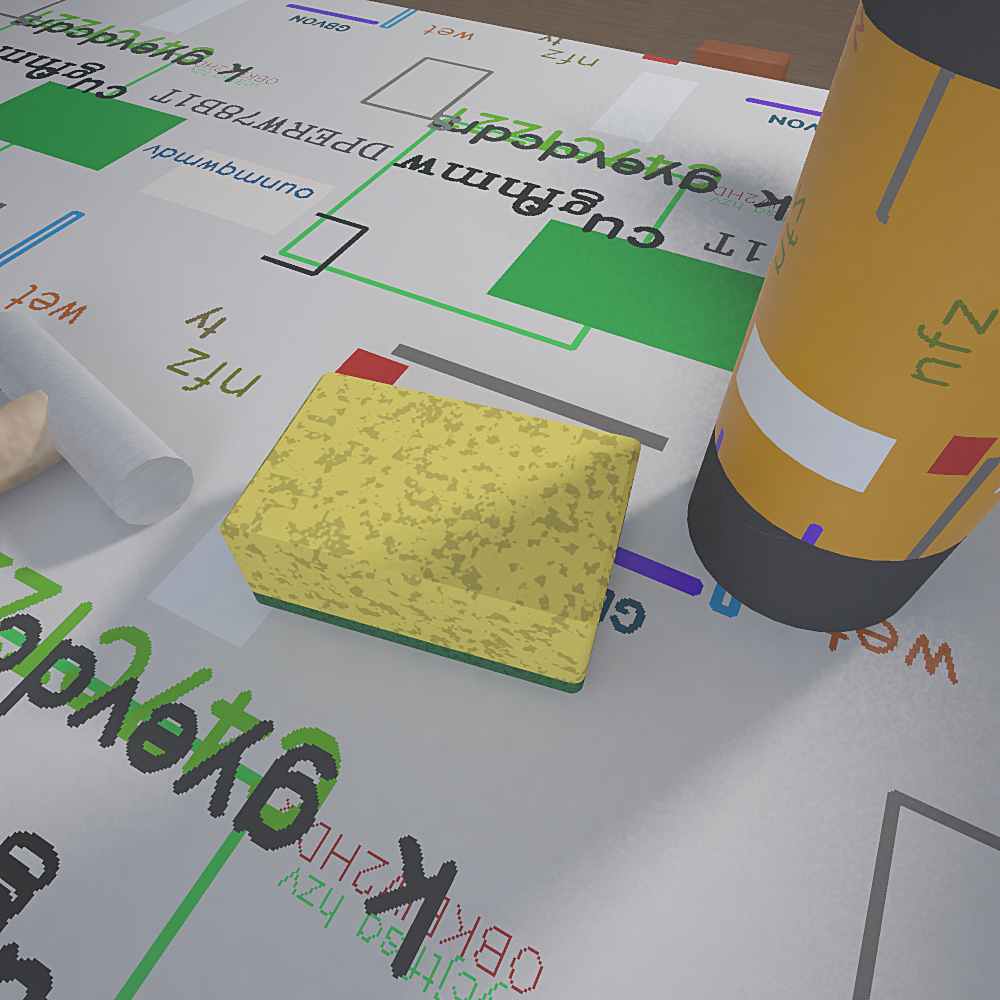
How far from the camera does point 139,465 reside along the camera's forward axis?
223mm

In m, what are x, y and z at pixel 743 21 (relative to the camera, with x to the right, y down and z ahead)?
(0.864, -1.699, 2.514)

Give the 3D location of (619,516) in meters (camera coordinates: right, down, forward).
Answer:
(0.033, 0.005, 0.195)

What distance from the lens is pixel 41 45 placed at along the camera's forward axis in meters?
0.50

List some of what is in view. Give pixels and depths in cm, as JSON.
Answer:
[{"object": "sponge", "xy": [439, 526], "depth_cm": 19.2}]

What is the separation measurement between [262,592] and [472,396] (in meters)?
0.11

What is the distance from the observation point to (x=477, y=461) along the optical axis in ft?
0.68

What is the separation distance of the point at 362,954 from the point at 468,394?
189 mm

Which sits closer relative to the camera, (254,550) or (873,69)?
(873,69)

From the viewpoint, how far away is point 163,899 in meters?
0.17

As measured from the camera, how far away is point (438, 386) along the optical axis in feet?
0.93

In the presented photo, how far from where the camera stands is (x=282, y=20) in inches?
20.76

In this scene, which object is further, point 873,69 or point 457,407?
point 457,407

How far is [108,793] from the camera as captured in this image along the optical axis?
18.7 cm

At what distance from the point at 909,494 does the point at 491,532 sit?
101 millimetres

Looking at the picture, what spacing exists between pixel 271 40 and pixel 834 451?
1.712 ft

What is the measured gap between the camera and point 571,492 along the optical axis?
0.20 m

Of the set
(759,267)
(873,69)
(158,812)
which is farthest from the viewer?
(759,267)
